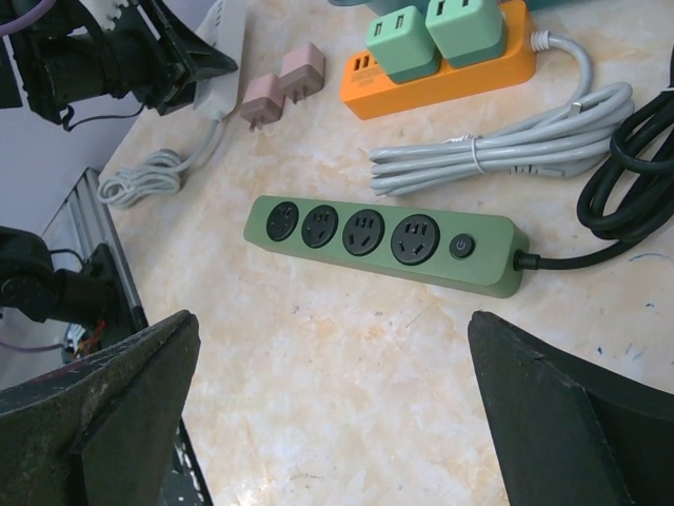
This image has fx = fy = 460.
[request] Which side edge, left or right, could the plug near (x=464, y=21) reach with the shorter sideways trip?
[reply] right
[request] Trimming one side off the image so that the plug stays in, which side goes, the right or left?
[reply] left
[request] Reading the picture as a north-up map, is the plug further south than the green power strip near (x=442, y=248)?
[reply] no
